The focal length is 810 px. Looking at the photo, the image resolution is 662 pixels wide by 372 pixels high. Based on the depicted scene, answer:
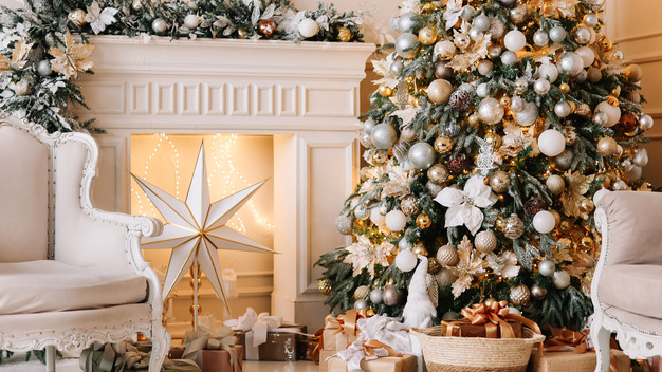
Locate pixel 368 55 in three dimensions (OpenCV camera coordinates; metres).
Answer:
(0.19, -0.68, 4.24)

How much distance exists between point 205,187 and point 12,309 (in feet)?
3.71

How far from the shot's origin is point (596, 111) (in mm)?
3610

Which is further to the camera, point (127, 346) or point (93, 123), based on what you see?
point (93, 123)

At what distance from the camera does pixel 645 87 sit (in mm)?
4374

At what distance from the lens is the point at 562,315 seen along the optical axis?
11.6 feet

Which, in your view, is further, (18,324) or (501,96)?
(501,96)

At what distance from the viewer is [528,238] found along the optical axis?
353 cm

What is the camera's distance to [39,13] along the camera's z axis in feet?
12.5

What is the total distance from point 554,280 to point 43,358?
2.32 m

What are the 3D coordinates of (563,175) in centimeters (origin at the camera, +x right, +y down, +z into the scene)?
(103, -4, 360)

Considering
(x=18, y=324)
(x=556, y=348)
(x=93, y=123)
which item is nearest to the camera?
(x=18, y=324)

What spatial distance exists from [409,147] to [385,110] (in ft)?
0.87

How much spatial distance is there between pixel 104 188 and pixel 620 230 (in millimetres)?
2421

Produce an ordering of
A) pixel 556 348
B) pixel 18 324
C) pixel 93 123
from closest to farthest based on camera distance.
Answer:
pixel 18 324 < pixel 556 348 < pixel 93 123

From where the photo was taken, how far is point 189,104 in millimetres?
4085

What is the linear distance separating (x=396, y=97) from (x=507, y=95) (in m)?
0.54

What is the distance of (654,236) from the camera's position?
2.98m

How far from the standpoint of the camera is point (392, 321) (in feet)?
11.2

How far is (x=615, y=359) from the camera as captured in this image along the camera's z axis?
10.4 ft

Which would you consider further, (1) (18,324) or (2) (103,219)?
(2) (103,219)

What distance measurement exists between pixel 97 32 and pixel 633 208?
2526 millimetres

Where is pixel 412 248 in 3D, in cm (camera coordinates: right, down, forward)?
(36, 28, 361)
